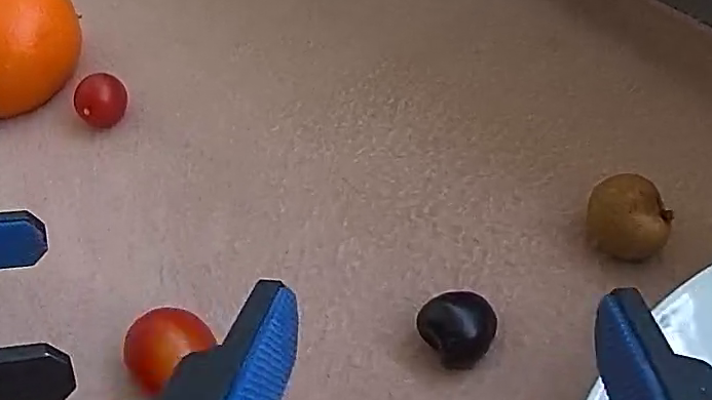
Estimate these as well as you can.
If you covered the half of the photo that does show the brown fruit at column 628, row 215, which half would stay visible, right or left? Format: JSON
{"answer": "left"}

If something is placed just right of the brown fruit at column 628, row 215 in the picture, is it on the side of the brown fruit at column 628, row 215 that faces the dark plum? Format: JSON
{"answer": "no"}

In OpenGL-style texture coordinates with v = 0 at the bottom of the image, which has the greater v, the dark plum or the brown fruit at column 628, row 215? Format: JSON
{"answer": "the brown fruit"}

